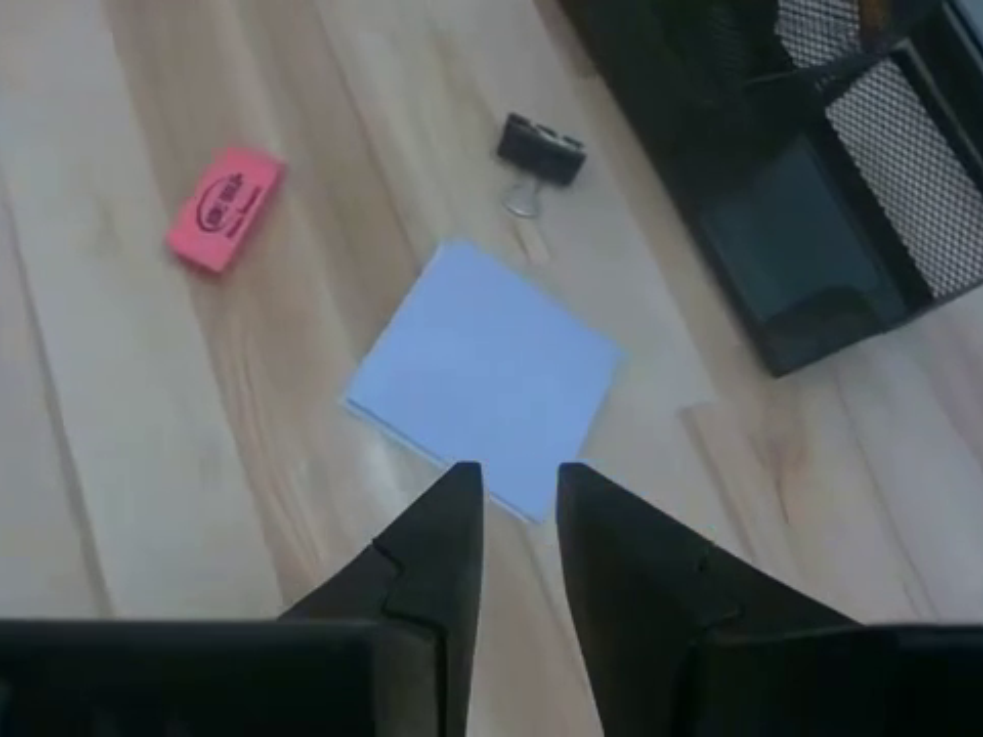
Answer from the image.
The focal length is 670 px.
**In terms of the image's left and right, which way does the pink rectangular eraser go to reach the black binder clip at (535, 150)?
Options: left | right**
right

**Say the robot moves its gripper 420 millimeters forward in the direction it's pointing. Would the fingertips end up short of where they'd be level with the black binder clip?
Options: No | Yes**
No

